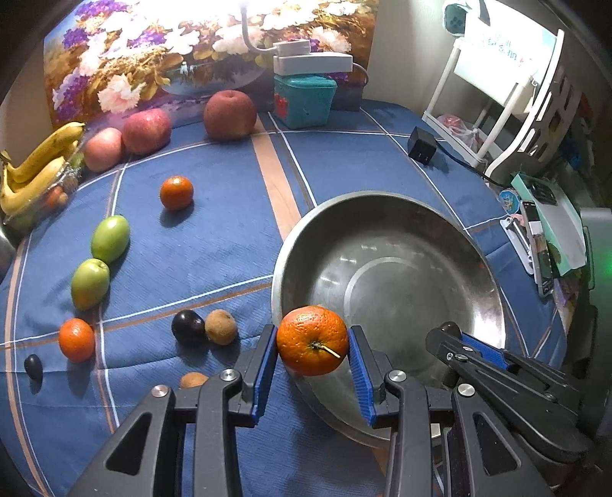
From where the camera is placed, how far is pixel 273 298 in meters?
0.15

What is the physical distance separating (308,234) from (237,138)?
0.642 ft

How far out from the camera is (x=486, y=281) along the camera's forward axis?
200 millimetres

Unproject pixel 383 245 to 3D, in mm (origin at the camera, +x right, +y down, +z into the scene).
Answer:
(75, -24, 229)

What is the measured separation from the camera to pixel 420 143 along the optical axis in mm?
299

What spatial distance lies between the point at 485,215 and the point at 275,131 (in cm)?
35.7

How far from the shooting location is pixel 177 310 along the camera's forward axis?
16.7 cm

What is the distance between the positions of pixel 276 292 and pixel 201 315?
68mm

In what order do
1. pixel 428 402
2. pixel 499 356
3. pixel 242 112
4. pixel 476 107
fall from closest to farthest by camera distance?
pixel 428 402, pixel 499 356, pixel 242 112, pixel 476 107

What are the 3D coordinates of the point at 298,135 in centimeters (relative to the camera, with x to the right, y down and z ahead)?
(-1.7, -19.4, 30.1)

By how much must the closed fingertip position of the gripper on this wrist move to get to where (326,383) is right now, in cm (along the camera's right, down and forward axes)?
(1.2, 4.7, 2.4)

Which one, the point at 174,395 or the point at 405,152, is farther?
the point at 405,152

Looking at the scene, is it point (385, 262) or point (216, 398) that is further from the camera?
point (385, 262)

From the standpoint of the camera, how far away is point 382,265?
218 millimetres

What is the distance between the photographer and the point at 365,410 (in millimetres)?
68

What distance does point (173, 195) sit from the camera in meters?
0.19

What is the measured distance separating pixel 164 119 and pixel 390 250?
343 millimetres

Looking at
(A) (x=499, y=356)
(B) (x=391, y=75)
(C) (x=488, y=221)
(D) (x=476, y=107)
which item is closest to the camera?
(A) (x=499, y=356)

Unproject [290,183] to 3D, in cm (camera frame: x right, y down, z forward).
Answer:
(-2.2, -9.5, 24.8)

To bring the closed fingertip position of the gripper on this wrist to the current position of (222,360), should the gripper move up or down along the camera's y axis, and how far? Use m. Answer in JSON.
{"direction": "down", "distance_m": 0.033}

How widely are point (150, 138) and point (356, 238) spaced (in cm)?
30.1

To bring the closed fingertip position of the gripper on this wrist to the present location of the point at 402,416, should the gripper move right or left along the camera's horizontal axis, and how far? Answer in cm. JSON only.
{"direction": "right", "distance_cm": 2.8}

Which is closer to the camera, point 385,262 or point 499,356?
point 499,356

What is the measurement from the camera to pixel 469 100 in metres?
0.48

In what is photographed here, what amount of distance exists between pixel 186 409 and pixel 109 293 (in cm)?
17.6

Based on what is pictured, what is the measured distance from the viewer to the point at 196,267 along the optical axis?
0.611 feet

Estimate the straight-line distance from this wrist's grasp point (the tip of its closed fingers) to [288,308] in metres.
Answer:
0.03
